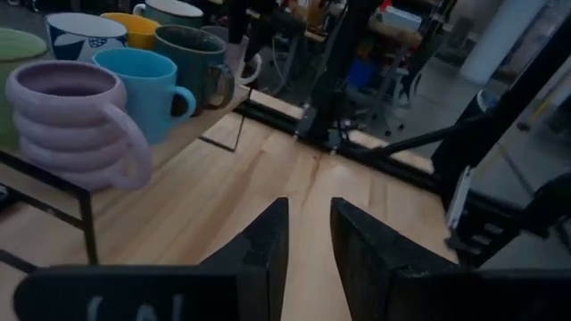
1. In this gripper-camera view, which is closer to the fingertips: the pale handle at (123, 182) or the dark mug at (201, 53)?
the pale handle
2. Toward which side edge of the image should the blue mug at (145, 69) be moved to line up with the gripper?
right
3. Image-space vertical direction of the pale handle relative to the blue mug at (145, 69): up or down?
down
